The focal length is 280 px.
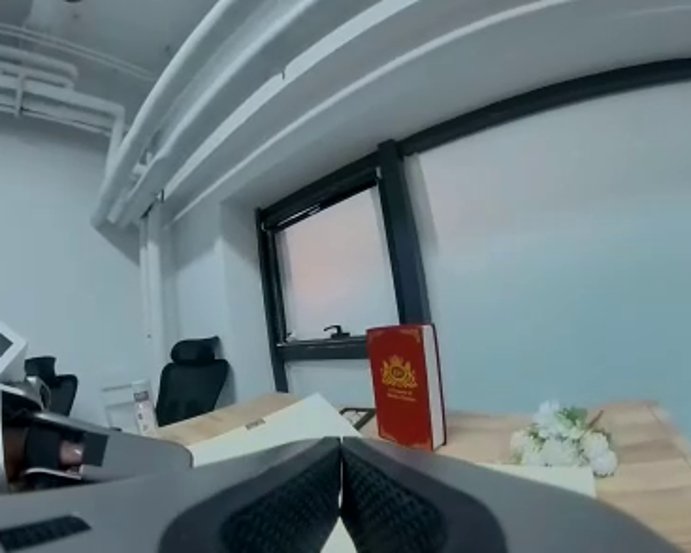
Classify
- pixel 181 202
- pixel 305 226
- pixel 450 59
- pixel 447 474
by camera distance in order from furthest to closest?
1. pixel 181 202
2. pixel 305 226
3. pixel 450 59
4. pixel 447 474

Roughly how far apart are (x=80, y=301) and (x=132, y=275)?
1.489ft

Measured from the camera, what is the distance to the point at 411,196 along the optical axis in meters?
1.233

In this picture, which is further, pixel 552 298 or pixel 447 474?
pixel 552 298

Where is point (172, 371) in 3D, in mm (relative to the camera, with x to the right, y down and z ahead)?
(-1025, 552, 1466)

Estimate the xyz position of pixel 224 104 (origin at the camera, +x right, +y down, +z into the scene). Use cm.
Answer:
(-49.8, -73.0, 105.1)

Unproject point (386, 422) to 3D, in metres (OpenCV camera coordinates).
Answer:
(0.098, 0.340, 0.612)

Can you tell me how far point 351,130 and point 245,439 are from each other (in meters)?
1.147

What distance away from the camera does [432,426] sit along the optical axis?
515 millimetres

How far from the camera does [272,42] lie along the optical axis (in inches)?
32.34

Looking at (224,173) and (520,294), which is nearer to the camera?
(520,294)

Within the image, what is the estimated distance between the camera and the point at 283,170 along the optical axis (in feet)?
4.395

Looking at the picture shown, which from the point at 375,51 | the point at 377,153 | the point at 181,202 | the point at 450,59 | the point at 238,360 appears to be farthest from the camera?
the point at 181,202

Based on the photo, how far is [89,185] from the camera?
1725mm

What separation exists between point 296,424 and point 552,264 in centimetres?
99.0

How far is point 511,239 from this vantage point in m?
0.990

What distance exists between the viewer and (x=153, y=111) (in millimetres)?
977

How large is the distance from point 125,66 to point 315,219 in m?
2.088

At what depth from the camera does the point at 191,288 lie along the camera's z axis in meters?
1.727

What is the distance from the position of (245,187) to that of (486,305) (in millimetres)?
1284

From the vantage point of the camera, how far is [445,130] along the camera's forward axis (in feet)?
3.626

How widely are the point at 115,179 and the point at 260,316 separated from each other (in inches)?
46.44
